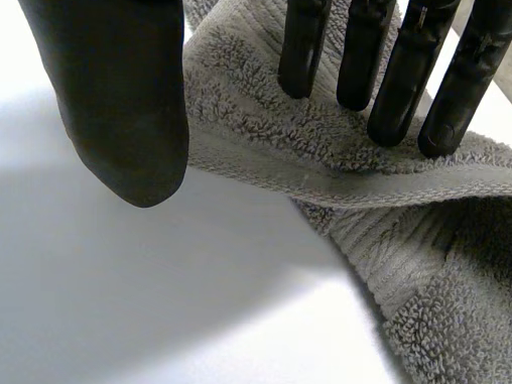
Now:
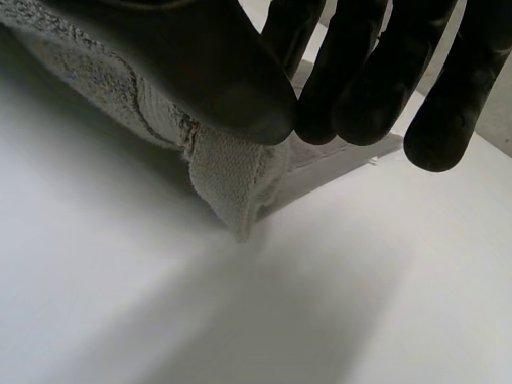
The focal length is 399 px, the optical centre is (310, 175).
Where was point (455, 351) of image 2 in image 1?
out of view
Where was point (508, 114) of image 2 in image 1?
out of view
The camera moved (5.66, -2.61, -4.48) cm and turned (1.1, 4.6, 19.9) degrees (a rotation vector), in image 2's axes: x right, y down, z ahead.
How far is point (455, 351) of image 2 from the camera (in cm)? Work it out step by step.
Same point in image 1: out of view, so can't triangulate
Estimated depth ~ 23.0 cm
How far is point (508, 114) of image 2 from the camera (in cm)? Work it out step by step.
Same point in image 1: out of view, so can't triangulate
Estimated depth ~ 61.6 cm
